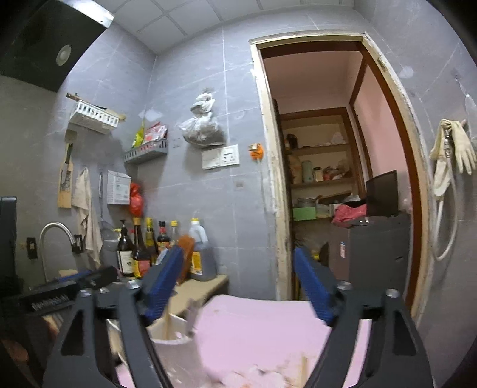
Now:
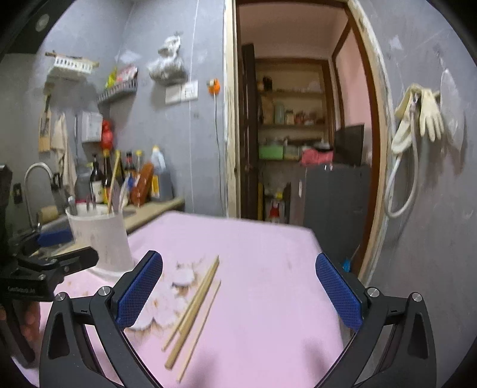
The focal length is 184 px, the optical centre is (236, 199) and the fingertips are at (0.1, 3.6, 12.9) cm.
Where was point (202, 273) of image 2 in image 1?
[293, 376]
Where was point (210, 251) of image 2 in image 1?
[291, 349]
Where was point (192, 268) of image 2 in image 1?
[280, 372]
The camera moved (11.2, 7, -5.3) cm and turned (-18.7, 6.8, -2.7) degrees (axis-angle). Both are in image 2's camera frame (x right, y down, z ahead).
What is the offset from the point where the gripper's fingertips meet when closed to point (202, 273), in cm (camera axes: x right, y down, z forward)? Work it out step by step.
Match in image 1: (293, 376)
Lens distortion: too large to triangulate
Estimated depth ≈ 30.6 cm
Right of the camera ≈ -6.2 cm
Down from the camera ≈ 13.3 cm
From the fingertips = (right, down, depth) - fingertips = (-6.2, 13.3, 30.6) - (0.1, 3.6, 12.9) = (-6.3, 9.7, 17.7) cm
Between the fingers? no
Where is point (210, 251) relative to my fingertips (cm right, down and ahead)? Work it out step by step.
Match in image 1: (291, 349)
Lens distortion: too large to triangulate
Estimated depth ≈ 38.0 cm
Right of the camera ≈ -5.7 cm
Down from the camera ≈ 11.2 cm
From the fingertips = (right, down, depth) - fingertips = (-5.7, 11.2, 38.0) - (0.1, 3.6, 12.9) = (-5.8, 7.6, 25.1) cm
Between the fingers? no
